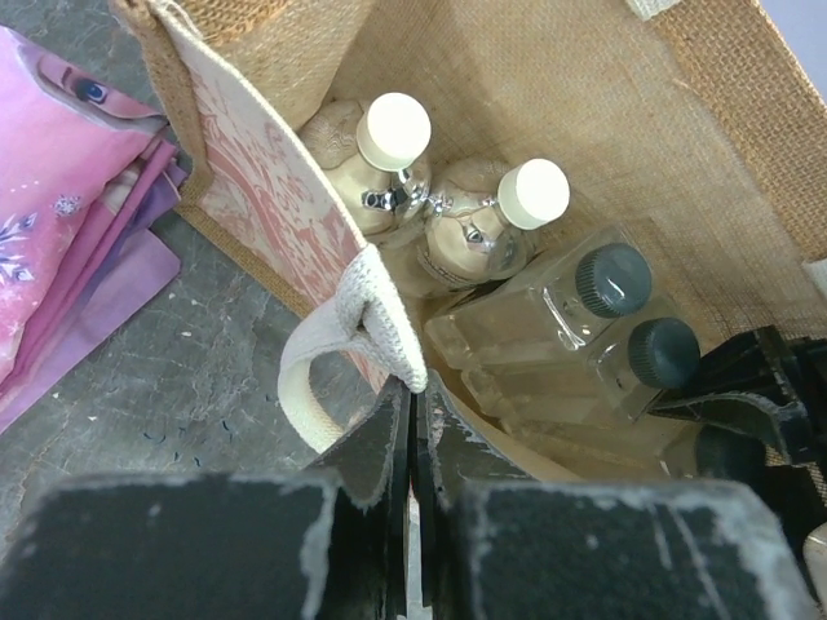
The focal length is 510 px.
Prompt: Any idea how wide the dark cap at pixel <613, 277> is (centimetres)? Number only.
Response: 4

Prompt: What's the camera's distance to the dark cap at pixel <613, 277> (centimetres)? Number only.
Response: 24

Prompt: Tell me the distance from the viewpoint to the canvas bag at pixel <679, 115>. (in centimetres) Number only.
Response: 21

